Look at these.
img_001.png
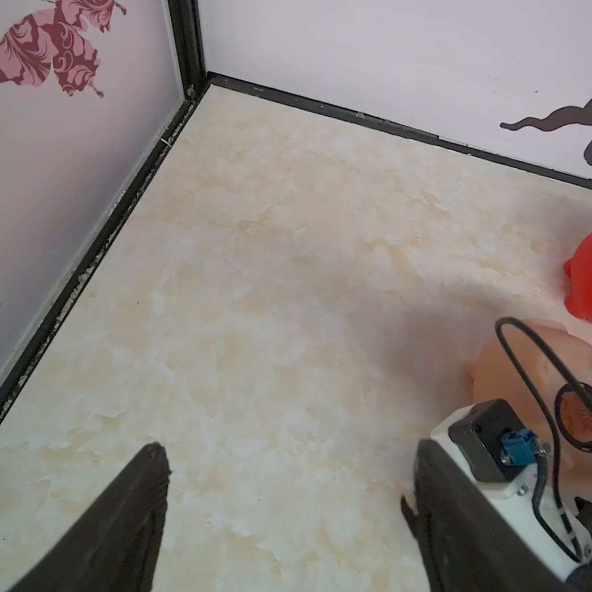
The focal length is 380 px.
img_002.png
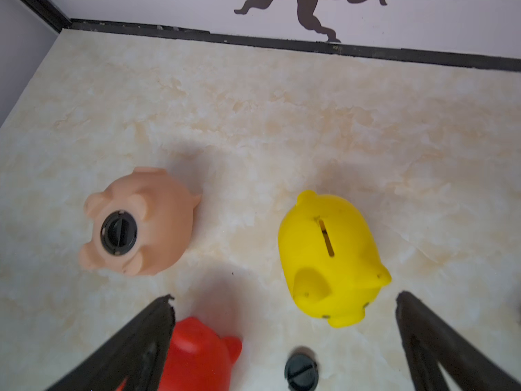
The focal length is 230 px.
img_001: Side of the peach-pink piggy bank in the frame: right.
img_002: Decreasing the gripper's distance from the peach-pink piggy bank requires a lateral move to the left.
